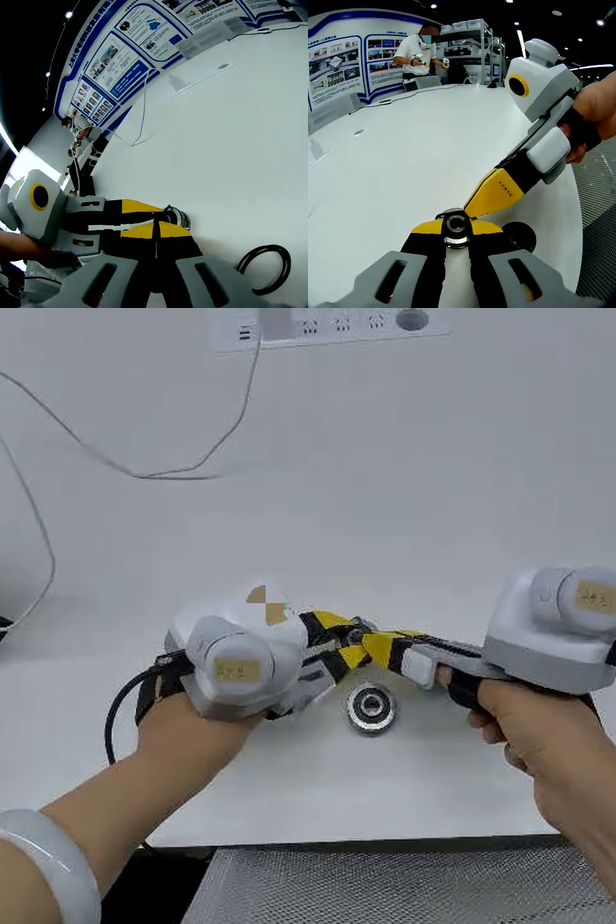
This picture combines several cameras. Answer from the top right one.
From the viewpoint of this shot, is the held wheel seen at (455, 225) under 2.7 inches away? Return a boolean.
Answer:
False
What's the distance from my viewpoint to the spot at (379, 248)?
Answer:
Approximately 10.1 centimeters.
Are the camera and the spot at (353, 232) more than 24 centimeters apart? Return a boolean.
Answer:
False
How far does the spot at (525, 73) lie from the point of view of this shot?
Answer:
Estimated at 10.7 centimeters.
